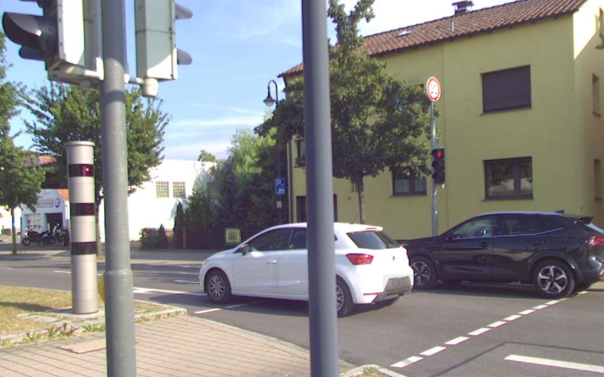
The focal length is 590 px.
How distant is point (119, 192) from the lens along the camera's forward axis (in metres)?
3.52

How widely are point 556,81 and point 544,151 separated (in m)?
2.03

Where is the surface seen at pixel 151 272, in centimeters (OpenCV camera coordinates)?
(-484, 263, 1871)

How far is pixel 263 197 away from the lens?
26104 mm

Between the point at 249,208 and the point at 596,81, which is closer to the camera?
the point at 596,81

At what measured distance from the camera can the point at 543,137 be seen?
18352 millimetres

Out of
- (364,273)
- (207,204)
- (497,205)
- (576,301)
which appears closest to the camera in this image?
(364,273)

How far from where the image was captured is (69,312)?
30.2 ft

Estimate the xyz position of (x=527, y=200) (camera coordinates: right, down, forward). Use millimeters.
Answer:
(6891, 379, 18587)

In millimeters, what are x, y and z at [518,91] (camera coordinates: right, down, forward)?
(6720, -2928, 19072)

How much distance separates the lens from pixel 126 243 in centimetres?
354

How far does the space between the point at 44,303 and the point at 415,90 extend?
10719 mm

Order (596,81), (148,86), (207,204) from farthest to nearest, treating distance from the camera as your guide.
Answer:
(207,204)
(596,81)
(148,86)

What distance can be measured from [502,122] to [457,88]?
1.88 m

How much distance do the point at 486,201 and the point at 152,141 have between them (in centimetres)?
1439

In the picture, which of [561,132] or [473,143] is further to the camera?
[473,143]

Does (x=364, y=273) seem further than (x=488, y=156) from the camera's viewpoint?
No

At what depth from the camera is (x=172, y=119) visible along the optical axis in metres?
27.8

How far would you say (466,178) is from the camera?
64.7 ft

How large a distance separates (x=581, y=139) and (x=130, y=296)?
45.7ft

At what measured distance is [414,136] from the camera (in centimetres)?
1675

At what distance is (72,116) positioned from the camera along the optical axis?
77.8 ft

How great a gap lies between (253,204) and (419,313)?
1744cm
